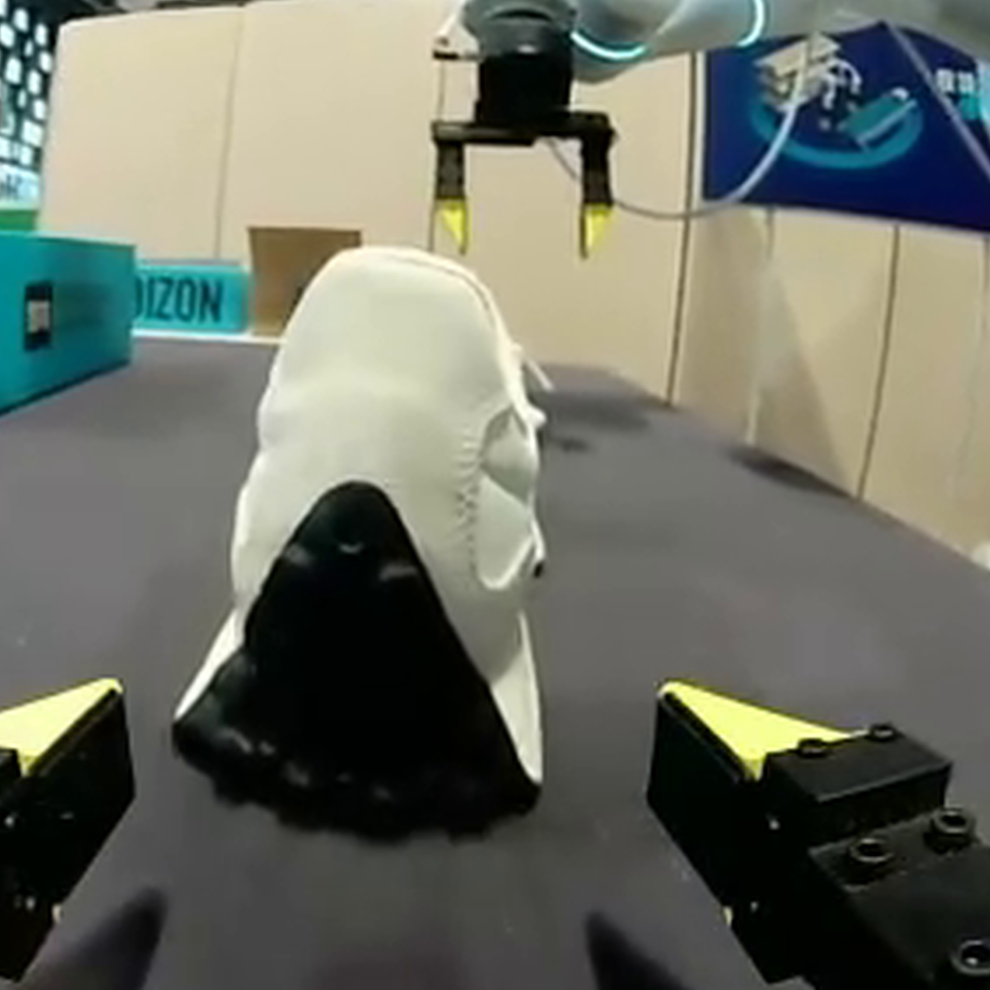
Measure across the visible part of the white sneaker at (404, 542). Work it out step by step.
Actual size ≈ 6.6 cm
Opposite edges: (236, 542), (540, 542)
Size in pixels = 540 - 236 = 304 px
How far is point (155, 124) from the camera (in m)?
2.48
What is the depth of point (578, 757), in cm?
18.1
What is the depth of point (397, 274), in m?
0.14
